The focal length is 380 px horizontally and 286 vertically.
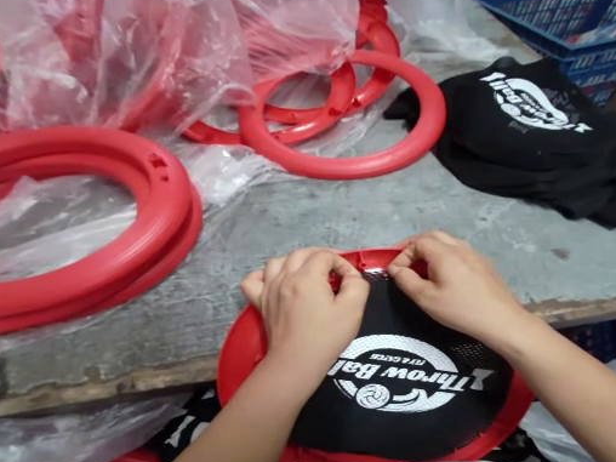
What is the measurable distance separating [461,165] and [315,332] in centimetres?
36.0

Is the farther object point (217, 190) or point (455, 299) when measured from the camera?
point (217, 190)

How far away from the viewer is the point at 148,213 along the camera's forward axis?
15.80 inches

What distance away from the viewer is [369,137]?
1.903 ft

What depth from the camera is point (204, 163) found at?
0.543 metres

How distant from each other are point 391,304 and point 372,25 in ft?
1.997

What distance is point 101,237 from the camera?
1.533 ft

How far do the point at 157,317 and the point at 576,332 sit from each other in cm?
81.8

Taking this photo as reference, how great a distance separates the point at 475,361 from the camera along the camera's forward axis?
31.9cm

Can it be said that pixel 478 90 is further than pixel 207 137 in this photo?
No

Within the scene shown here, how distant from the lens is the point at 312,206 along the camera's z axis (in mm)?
491

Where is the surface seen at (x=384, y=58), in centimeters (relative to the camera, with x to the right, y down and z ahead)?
(11.7, -33.2, 59.3)

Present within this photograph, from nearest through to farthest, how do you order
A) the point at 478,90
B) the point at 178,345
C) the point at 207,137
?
1. the point at 178,345
2. the point at 478,90
3. the point at 207,137

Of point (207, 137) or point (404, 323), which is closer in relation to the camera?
point (404, 323)

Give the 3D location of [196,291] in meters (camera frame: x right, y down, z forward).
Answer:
(-0.115, 0.087, 0.420)

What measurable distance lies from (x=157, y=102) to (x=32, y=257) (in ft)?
0.899

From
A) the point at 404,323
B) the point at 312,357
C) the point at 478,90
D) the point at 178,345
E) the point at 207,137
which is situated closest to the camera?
the point at 312,357

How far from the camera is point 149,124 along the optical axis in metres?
0.521

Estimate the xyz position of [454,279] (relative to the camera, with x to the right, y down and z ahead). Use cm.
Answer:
(10.7, 4.7, 26.2)

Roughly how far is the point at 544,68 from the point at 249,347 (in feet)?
1.995

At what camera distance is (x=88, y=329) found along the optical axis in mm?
407

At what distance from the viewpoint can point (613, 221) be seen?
40.3cm

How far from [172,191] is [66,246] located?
0.519ft
